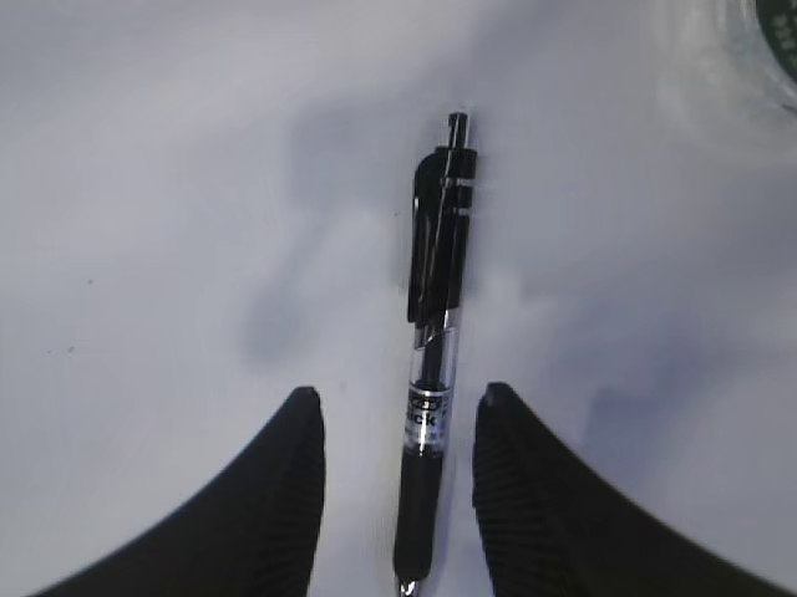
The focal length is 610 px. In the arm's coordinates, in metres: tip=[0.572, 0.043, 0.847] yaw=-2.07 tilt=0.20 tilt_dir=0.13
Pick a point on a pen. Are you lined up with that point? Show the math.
Pen: pixel (436, 374)
Going straight down, the gripper lands at: (412, 323)
Error right in the picture ≈ 0.008 m
Error up in the picture ≈ -0.014 m
Picture right, in the arm's axes = (cos(yaw), sin(yaw)) = (cos(-2.07), sin(-2.07)) = (-0.479, -0.878)
Picture up, in the arm's axes = (-sin(yaw), cos(yaw)) = (0.878, -0.479)
Move = error right × picture right + error up × picture up = 0.008 × (-0.479, -0.878) + (-0.014) × (0.878, -0.479) = (-0.016, 0.000) m
Goal = tip + move = (0.572, 0.043) + (-0.016, 0.000) = (0.556, 0.043) m
Length of the move = √((-0.016)² + 0.000²) = 0.016 m
Lined up (within 0.02 m)? 0.016 < 0.02, so yes
